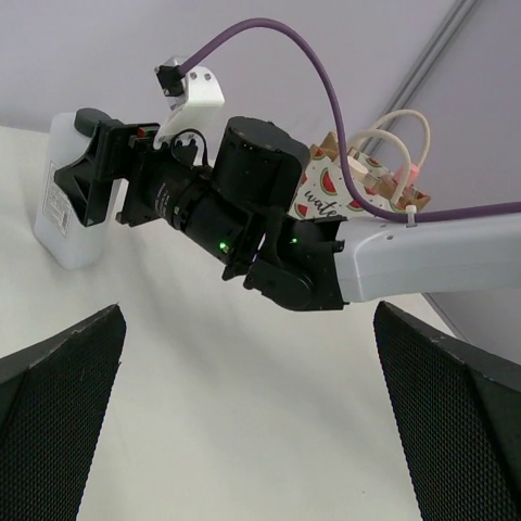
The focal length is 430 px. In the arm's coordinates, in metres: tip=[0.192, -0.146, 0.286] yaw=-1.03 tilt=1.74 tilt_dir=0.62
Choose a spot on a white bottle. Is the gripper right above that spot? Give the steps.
White bottle: at (74, 244)
Where the gripper would land: below the picture
Error right in the picture ≈ -0.102 m
Error up in the picture ≈ 0.246 m
Picture right, in the arm's axes = (cos(yaw), sin(yaw)) = (cos(-1.03), sin(-1.03)) = (0.515, -0.857)
Picture up, in the arm's axes = (-sin(yaw), cos(yaw)) = (0.857, 0.515)
Move = error right × picture right + error up × picture up = -0.102 × (0.515, -0.857) + 0.246 × (0.857, 0.515) = (0.158, 0.214) m
Goal = tip + move = (0.192, -0.146) + (0.158, 0.214) = (0.350, 0.068) m
Distance to move = √(0.158² + 0.214²) = 0.266 m
Lined up (within 0.02 m)? 0.266 ≥ 0.02, so no
